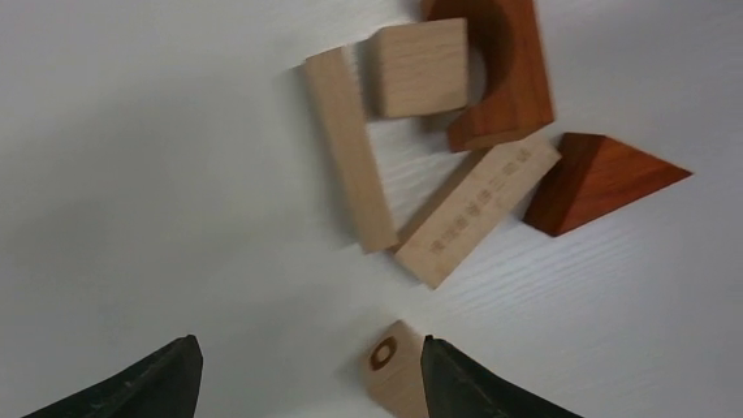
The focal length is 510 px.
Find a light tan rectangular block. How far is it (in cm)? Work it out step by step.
Pixel: (489, 185)
Edges: (449, 178), (496, 223)
Apparent size = √((496 − 449)² + (223 − 178)²) = 65 px
Real size ≈ 2.7 cm
Depth = focal length × real size / apparent size = 510 × 2.7 / 65 = 21.2 cm
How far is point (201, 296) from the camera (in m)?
0.223
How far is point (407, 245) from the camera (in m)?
0.211
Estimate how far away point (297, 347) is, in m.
0.235
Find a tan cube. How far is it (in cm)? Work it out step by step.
Pixel: (420, 56)
Edges: (418, 23), (426, 114)
Apparent size = √((426 − 418)² + (114 − 23)²) = 91 px
Real size ≈ 3.0 cm
Depth = focal length × real size / apparent size = 510 × 3.0 / 91 = 16.8 cm
